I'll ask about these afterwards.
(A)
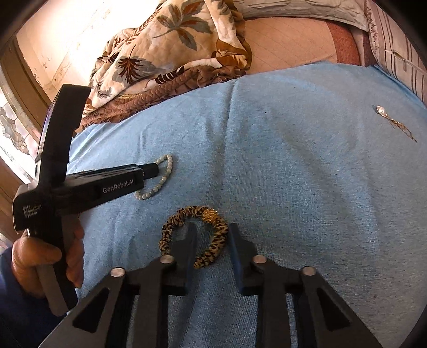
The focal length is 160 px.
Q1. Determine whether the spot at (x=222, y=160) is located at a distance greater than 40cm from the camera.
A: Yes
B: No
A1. B

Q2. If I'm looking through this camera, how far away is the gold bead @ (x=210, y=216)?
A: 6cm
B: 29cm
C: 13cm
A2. C

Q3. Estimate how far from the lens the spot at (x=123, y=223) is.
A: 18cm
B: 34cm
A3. A

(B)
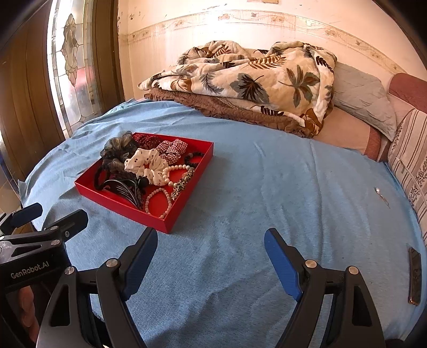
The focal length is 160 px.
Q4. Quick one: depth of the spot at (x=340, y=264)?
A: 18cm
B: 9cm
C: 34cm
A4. A

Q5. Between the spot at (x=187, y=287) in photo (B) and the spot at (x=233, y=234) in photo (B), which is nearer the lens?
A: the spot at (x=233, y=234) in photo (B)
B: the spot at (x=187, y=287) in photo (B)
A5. B

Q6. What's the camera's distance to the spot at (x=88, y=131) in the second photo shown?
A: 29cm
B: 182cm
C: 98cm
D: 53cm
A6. D

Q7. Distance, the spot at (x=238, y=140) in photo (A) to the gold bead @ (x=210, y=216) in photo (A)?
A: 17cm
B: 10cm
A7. B

